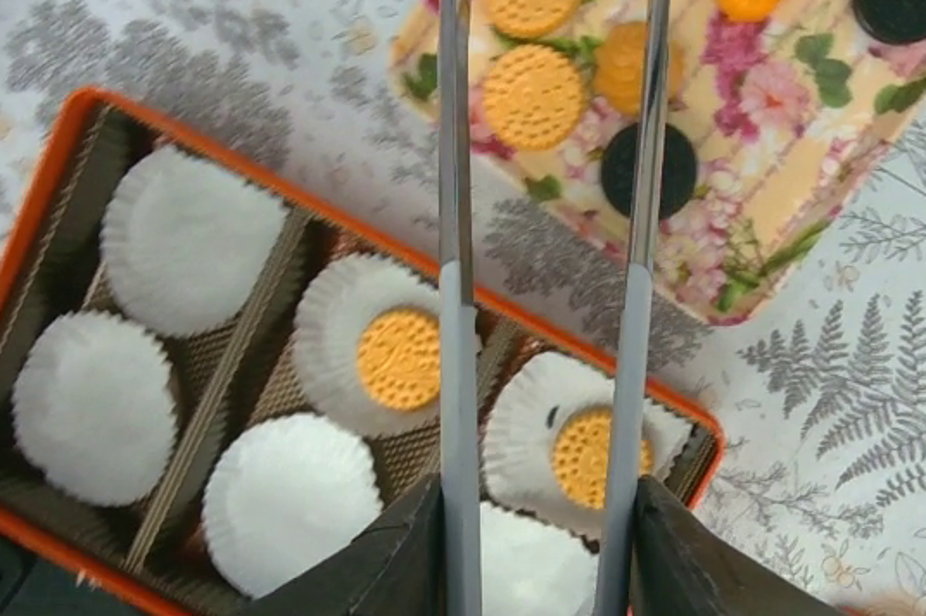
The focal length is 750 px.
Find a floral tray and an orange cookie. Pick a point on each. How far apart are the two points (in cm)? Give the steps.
Floral tray: at (793, 104), depth ≈ 34.7 cm
Orange cookie: at (534, 100), depth ≈ 34.5 cm
Gap across the image ≈ 12.1 cm
Depth gap = 34.7 − 34.5 = 0.2 cm
Distance = √(gap across the image² + depth gap²) = √(12.1² + 0.2²) = 12.1 cm
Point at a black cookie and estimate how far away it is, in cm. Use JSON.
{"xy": [610, 164], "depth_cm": 34.6}
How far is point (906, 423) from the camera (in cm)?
36.4
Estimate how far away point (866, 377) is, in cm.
36.2
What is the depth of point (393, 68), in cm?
34.8
